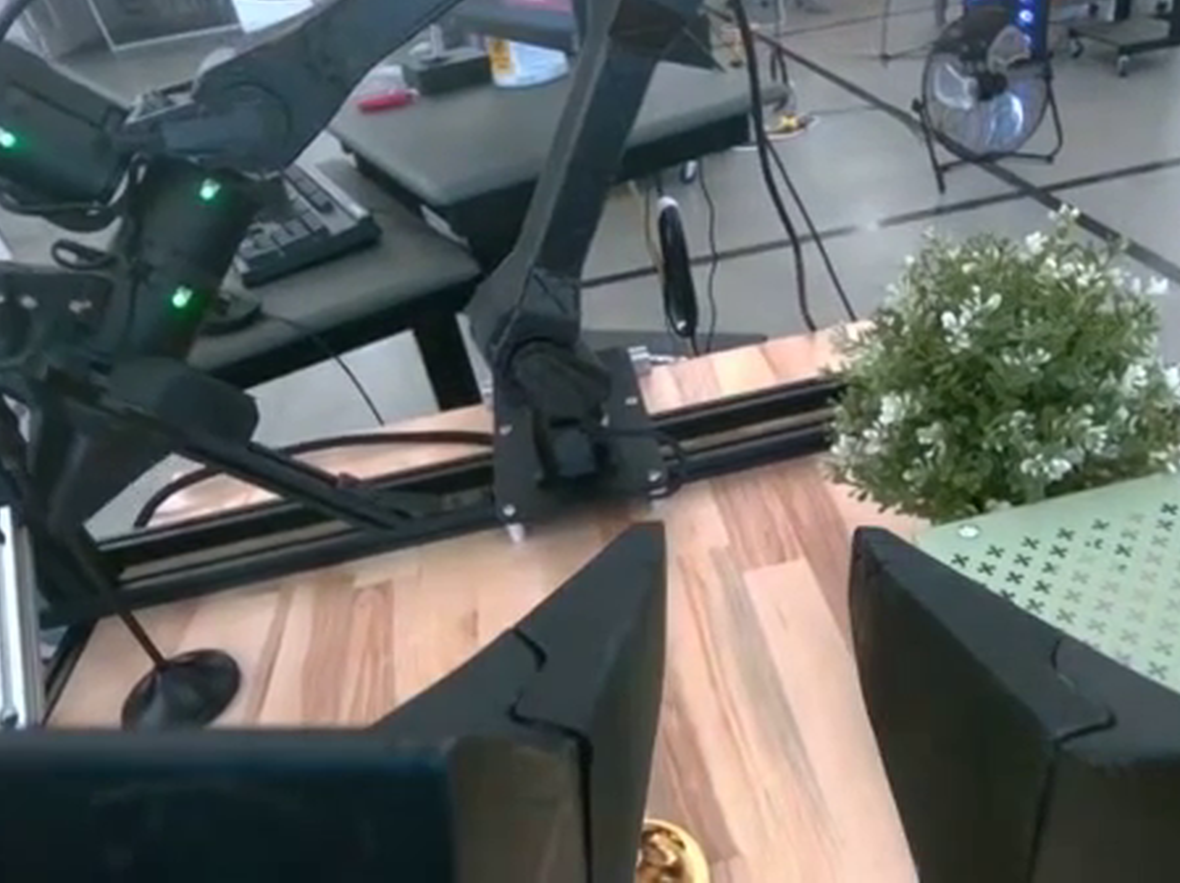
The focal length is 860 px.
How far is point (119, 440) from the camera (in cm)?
48.2
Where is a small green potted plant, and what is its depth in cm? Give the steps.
Location: (1021, 406)
Opposite edges: (843, 400), (1158, 327)
Size in pixels = sqrt((1158 - 843)**2 + (400 - 327)**2) = 323 px
True size ~ 15.2 cm
Depth = focal length * true size / size in pixels = 860 * 15.2 / 323 = 40.5 cm
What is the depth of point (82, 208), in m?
0.446
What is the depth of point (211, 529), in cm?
64.7
